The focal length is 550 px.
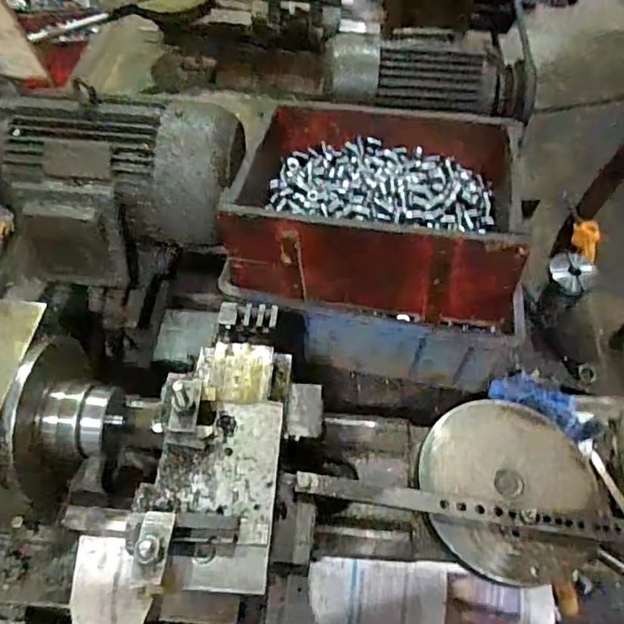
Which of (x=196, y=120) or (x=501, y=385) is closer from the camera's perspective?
(x=196, y=120)

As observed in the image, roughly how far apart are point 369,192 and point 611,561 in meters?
0.491

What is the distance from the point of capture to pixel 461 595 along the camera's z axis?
618mm

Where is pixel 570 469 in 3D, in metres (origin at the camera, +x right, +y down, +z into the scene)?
(0.280, 0.170, 0.592)

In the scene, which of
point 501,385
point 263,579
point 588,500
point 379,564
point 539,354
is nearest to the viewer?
point 263,579

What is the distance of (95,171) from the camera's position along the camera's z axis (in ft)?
2.193

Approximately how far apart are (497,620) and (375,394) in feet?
1.012

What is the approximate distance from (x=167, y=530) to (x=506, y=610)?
0.403m

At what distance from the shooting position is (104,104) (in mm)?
685

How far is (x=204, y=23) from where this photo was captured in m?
1.210

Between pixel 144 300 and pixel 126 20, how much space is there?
0.785m

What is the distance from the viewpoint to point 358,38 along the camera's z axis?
909 millimetres

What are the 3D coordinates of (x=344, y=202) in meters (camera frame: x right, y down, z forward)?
(0.043, -0.142, 0.713)

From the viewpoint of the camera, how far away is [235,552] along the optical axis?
479 mm

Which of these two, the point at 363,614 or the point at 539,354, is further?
the point at 539,354

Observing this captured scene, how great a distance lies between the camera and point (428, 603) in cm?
62.1

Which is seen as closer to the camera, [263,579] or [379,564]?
[263,579]

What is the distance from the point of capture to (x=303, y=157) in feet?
2.612

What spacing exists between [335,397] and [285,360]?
161 mm

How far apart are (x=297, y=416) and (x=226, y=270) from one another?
221mm

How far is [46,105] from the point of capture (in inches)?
26.69

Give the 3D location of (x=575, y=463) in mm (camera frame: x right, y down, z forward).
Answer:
(289, 166, 600)

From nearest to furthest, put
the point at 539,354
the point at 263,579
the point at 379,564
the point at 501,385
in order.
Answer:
the point at 263,579
the point at 379,564
the point at 501,385
the point at 539,354
